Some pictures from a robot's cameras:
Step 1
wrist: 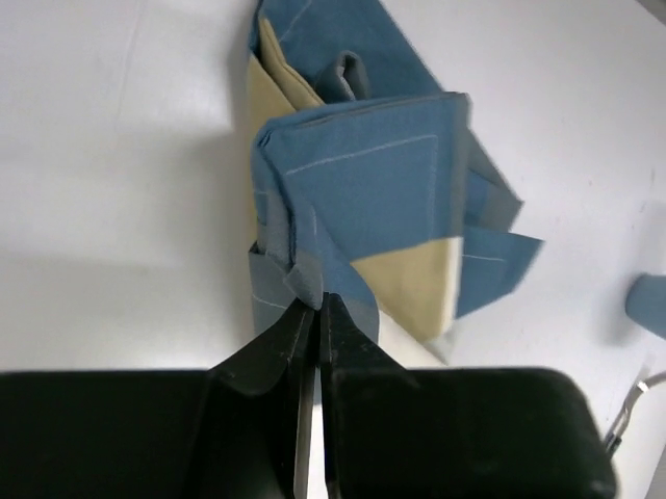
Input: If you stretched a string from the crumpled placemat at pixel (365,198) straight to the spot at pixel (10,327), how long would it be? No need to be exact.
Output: 179 mm
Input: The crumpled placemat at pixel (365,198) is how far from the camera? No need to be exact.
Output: 200 mm
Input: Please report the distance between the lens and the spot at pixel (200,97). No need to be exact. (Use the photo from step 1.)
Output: 200 mm
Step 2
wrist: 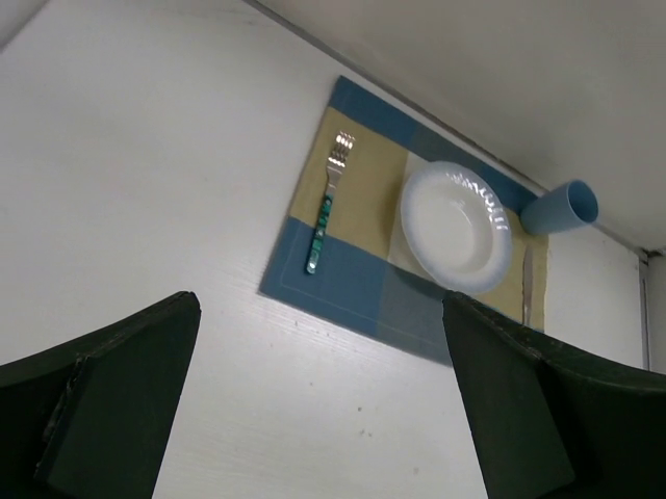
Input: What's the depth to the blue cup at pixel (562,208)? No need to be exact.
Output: 640 mm
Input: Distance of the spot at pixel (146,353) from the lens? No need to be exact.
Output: 110 mm
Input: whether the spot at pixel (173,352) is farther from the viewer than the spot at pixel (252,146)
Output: no
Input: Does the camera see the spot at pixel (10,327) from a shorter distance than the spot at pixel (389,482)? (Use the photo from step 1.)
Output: no
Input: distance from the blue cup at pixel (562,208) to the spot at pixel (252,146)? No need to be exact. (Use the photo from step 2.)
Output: 485 mm
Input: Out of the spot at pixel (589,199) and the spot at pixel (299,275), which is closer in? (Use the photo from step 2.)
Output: the spot at pixel (299,275)
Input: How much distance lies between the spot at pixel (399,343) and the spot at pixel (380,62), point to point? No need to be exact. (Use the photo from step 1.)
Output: 187 mm
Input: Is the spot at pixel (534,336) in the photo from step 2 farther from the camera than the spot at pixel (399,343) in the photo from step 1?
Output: no
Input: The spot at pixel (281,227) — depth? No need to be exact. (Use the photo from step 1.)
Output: 148 mm
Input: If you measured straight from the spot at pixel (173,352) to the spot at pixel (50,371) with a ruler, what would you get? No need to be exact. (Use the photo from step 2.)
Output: 52 mm
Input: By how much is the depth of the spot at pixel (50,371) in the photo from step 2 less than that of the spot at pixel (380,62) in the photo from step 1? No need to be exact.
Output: 145 mm
